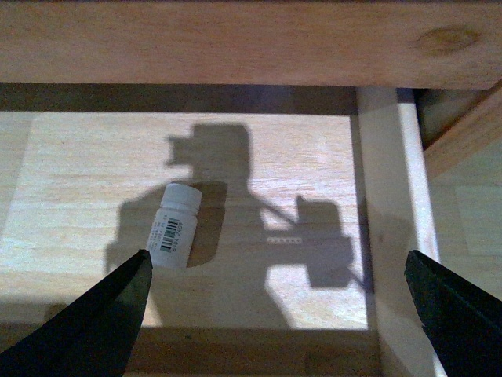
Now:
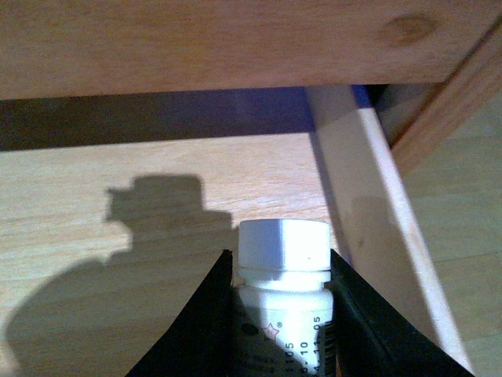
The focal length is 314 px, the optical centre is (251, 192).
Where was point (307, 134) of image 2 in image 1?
[347, 118]
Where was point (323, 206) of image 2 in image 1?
[352, 194]
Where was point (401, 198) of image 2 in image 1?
[424, 203]
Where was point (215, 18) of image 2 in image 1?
[247, 25]
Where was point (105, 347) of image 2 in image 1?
hidden
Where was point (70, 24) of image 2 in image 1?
[121, 28]
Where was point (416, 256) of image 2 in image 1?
hidden
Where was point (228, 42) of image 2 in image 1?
[260, 46]
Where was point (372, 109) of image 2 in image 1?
[412, 105]
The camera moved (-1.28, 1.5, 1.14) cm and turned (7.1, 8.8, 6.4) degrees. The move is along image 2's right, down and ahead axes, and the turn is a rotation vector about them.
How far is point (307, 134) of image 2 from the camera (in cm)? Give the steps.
Match in image 1: (347, 118)
Lens distortion: small
Without the rotation = (347, 118) rotated by (-7.1, -8.8, -6.4) degrees = (289, 153)
Shift in y = 153 - 134 = 19 px
Pixels from centre = 153 - 192 = -39 px
Depth = (focal length × move down - pixels from centre × move ahead) / shift = (314 × 1.5 - (-39) × 1.14) / 19 = (471 - (-44.46)) / 19 = 515.46 / 19 = 27.1 cm
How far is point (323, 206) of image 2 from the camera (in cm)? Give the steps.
Match in image 1: (352, 194)
Lens distortion: small
Without the rotation = (352, 194) rotated by (-7.1, -8.8, -6.4) degrees = (303, 224)
Shift in x = 303 - 323 = -20 px
Pixels from centre = 303 - 251 = 52 px
Depth = (focal length × move right - pixels from centre × move ahead) / shift = (314 × (-1.28) - 52 × 1.14) / (-20) = (-401.92 - 59.28) / (-20) = -461.2 / (-20) = 23.1 cm
